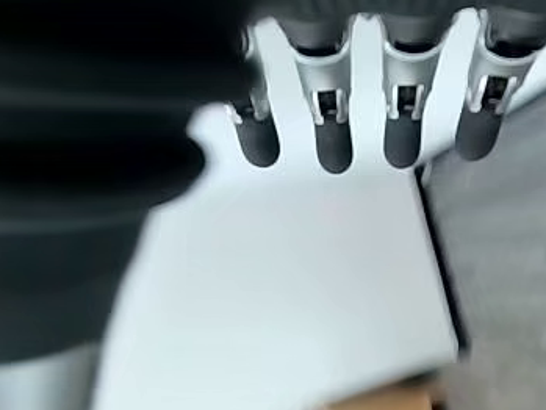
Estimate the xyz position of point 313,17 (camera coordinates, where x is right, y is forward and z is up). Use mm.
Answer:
(7, 84, 31)

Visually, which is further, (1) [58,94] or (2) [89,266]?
(2) [89,266]

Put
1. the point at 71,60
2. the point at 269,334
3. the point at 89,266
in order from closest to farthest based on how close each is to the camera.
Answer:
the point at 71,60
the point at 89,266
the point at 269,334

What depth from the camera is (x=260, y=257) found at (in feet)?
4.07

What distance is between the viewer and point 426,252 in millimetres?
1314

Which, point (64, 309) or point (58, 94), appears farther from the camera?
point (64, 309)

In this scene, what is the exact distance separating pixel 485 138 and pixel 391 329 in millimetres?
1221

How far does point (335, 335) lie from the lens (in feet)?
4.17

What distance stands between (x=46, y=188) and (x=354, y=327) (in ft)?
4.20

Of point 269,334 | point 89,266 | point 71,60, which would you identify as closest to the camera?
point 71,60

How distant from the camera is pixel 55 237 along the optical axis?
0.07 meters

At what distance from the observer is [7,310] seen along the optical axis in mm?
77

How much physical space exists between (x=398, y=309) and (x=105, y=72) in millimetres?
1318

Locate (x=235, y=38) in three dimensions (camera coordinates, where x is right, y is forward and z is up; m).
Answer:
(-0.005, 0.068, 0.022)

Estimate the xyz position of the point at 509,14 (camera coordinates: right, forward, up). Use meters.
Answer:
(0.046, 0.094, 0.037)

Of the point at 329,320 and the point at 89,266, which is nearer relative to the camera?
the point at 89,266

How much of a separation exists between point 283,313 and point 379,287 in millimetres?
266

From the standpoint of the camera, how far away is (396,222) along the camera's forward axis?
1308 millimetres

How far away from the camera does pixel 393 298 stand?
4.245ft

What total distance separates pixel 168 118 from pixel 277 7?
0.072 ft

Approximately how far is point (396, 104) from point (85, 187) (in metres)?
0.12

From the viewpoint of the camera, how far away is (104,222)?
74 millimetres

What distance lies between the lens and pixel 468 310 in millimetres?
1131
